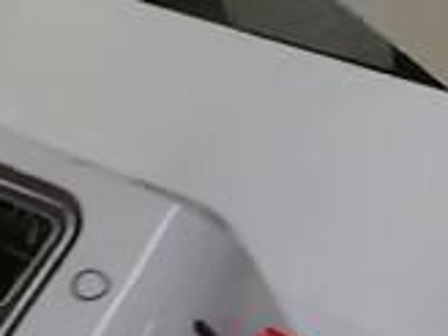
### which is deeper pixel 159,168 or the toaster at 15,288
Pixel 159,168.

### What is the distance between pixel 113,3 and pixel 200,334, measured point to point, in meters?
Around 0.469 meters.

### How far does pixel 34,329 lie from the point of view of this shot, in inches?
Around 10.7 inches.

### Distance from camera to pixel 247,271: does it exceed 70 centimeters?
No.

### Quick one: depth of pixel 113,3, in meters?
Around 0.696 meters.

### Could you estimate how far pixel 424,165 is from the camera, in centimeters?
Around 54.4 centimeters.

